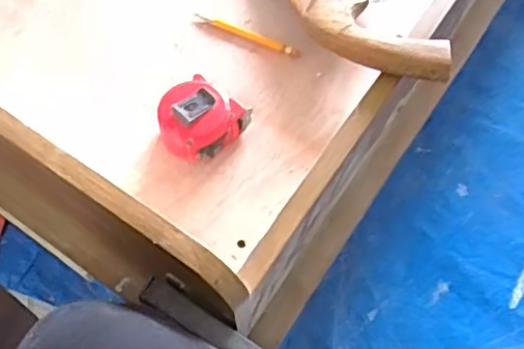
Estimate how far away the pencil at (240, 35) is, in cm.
57.7
